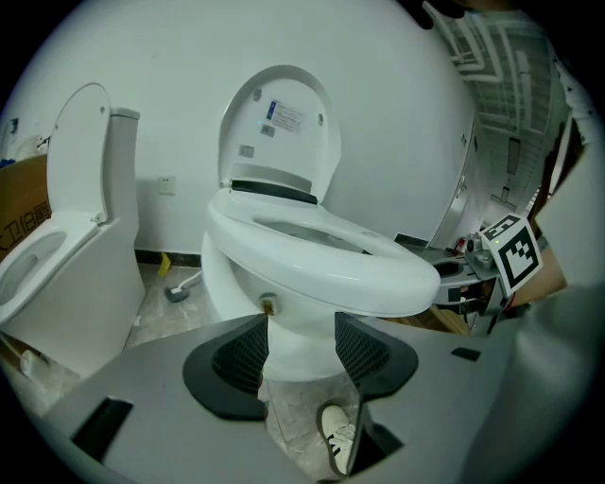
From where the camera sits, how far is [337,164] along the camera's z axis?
0.500 metres

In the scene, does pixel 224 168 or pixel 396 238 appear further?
pixel 396 238

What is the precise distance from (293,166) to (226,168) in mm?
241

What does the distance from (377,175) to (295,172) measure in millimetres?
591

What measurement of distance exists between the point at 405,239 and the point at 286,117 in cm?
144.4

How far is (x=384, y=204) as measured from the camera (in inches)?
36.16

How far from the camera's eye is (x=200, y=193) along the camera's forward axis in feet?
1.768

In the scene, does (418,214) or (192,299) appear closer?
(192,299)

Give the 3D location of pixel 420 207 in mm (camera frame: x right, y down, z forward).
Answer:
(1139, -329, 1095)

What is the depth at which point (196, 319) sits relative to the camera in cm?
45.6

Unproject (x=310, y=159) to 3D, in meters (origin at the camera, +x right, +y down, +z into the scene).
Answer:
(0.041, -0.329, 0.517)

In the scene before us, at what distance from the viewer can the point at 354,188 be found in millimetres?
774

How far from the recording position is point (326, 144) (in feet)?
1.678

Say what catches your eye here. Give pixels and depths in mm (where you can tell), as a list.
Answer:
- toilet seat [326, 260]
- shoe [337, 434]
- bowl [232, 289]
- lid [279, 129]: 434 mm

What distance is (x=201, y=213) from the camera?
581mm

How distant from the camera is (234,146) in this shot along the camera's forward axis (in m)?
0.388

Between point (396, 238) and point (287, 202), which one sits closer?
point (287, 202)

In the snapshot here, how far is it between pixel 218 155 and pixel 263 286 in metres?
0.444
